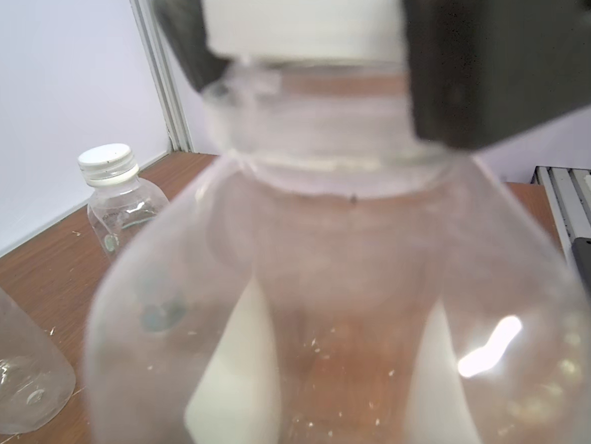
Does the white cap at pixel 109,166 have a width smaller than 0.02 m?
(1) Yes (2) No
(2) No
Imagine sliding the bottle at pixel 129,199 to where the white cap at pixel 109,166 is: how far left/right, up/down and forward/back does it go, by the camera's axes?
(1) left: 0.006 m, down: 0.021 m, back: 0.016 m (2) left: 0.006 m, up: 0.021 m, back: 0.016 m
(2) left: 0.006 m, up: 0.021 m, back: 0.016 m
